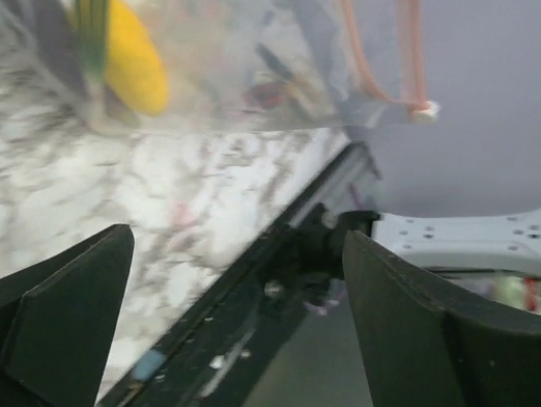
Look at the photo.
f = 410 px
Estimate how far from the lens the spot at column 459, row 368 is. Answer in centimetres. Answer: 6.7 centimetres.
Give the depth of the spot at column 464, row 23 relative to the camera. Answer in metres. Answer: About 0.626 metres from the camera.
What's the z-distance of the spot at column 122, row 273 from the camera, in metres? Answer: I'd say 0.140 metres.
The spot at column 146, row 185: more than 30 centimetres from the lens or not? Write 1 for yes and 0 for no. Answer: 1
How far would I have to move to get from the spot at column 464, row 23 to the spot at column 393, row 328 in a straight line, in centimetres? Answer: They're about 66.9 centimetres apart.
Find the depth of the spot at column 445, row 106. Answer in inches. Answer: About 27.9 inches.
